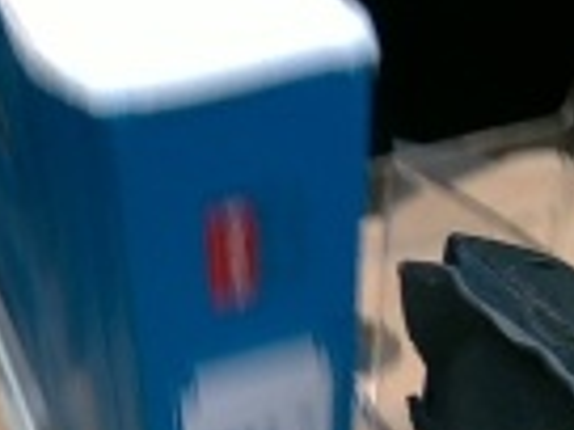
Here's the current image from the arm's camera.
Guess how far the blue book at 158,242 is from the lens. A rough figure will do. Around 0.09 m
Report the depth value at point 293,335. A rough figure will do. Around 0.11 m
How far is point 339,221 from me, looking through this camera? A rough figure will do. Around 0.10 m
Point 200,326 is how far from the camera? A rough figure will do. Around 0.10 m
Tell me the distance between the camera and point 550,339. A rough figure will do. Around 0.09 m
Estimate how far from the lens point 225,225 is. A rough figure will do. Around 0.10 m
Along the viewing direction, how far away is point 179,394? A rough figure will do. Around 0.10 m
